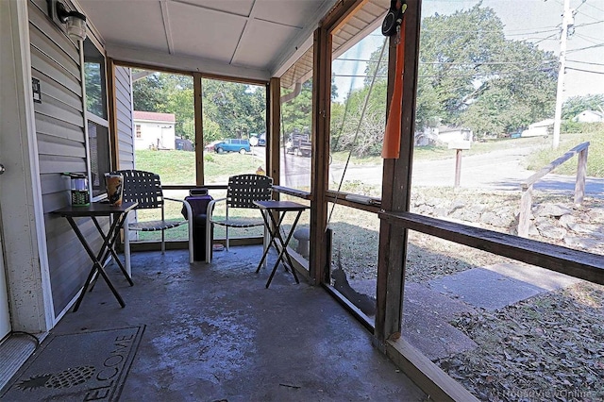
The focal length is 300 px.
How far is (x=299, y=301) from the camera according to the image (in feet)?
7.99

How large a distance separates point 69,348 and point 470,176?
92.1 inches

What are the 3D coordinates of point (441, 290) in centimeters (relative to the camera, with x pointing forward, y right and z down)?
(182, 84, 54)

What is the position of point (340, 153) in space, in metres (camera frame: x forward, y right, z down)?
(2.40, 0.31, -0.38)

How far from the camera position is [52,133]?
2039 millimetres

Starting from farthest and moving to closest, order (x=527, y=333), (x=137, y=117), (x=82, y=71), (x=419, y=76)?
(x=137, y=117)
(x=82, y=71)
(x=419, y=76)
(x=527, y=333)

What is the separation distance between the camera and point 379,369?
1622mm

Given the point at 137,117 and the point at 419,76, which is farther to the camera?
the point at 137,117

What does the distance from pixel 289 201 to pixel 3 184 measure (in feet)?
7.22

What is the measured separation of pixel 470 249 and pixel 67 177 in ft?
8.97

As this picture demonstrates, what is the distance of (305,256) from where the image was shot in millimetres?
3211

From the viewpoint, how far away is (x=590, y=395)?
1.08 meters

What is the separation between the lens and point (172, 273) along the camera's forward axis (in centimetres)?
301

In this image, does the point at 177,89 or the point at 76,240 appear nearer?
the point at 76,240

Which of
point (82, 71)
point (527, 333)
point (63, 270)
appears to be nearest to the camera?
point (527, 333)

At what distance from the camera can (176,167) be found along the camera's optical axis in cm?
391

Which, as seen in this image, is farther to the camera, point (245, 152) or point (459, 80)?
point (245, 152)

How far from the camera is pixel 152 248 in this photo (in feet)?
12.4

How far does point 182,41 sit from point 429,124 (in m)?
2.77

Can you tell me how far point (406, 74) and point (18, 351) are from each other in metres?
2.58

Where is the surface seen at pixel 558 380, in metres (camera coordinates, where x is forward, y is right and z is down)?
(1.17, 1.00, 0.70)

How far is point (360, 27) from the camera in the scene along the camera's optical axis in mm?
2221

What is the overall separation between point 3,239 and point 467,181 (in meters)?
2.52
